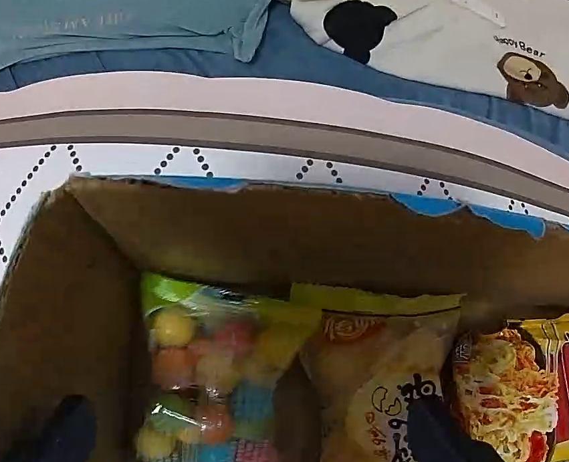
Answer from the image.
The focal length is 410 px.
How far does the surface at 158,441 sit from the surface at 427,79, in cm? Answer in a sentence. The vector from the surface at 427,79 to the surface at 158,441 has a length of 71.2 cm.
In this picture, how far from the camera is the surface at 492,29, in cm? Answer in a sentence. From where the picture was taken, the surface at 492,29 is about 68.0 cm away.
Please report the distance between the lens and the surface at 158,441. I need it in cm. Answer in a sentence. The estimated depth of the surface at 158,441 from the camera is 14.6 cm.
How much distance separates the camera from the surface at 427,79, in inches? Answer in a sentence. The surface at 427,79 lies at roughly 26.6 in from the camera.
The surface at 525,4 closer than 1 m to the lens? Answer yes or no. yes
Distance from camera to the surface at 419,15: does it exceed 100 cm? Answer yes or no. no
